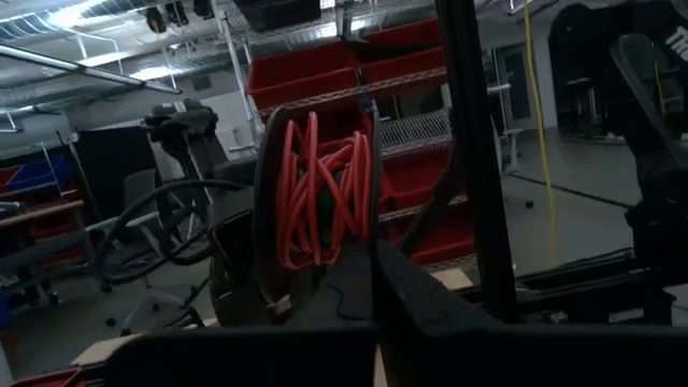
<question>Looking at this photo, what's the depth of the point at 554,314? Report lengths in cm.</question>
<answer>47.7 cm.</answer>
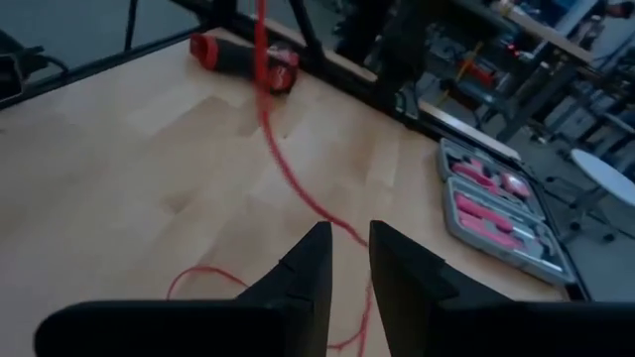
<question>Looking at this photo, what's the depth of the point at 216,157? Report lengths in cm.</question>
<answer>37.9 cm.</answer>
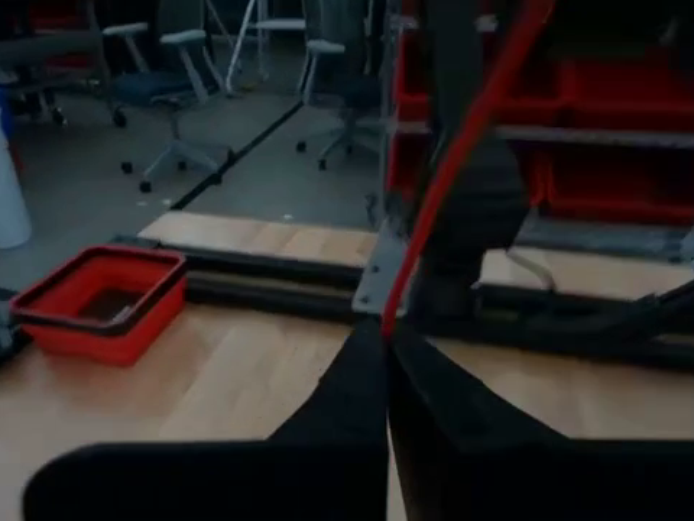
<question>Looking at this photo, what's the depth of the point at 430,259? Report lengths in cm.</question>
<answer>39.9 cm.</answer>
